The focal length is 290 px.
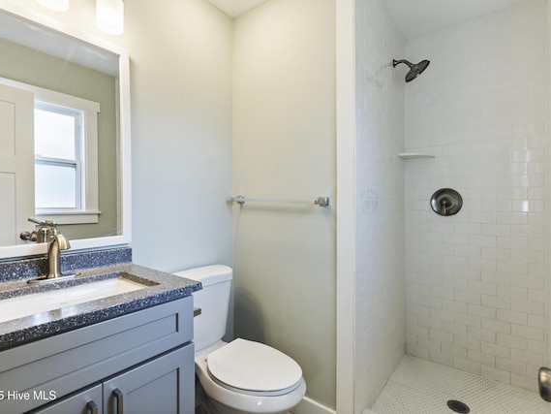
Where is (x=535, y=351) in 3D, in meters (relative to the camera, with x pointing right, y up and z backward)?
(1.63, -0.90, -1.79)

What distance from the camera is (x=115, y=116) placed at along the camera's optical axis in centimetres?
141

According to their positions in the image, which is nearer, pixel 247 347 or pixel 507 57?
pixel 247 347

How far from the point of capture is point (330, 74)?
5.03ft

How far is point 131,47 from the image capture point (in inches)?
58.0

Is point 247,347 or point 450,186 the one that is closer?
point 247,347

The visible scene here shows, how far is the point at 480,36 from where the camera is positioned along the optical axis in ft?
6.44

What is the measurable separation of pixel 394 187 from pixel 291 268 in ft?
3.11

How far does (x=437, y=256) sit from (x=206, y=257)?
5.49ft

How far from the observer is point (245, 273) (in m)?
1.95

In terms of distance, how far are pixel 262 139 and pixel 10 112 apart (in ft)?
3.88

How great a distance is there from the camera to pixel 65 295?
1.14 metres

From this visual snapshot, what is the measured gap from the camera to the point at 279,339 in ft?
5.81

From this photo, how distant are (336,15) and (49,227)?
5.47ft

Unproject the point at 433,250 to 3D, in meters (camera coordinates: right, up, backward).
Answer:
(1.19, -0.33, -2.17)

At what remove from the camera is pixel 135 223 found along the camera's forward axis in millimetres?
1492

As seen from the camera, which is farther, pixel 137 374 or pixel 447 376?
pixel 447 376

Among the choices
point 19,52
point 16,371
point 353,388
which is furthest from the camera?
point 353,388

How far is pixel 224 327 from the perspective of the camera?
167cm

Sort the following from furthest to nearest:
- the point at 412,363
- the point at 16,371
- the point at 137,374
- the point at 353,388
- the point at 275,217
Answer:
the point at 412,363, the point at 275,217, the point at 353,388, the point at 137,374, the point at 16,371

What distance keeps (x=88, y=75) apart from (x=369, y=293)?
179 centimetres

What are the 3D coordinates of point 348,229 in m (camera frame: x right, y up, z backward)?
(0.37, -0.11, -1.46)

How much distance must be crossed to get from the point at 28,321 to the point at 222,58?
5.76 ft
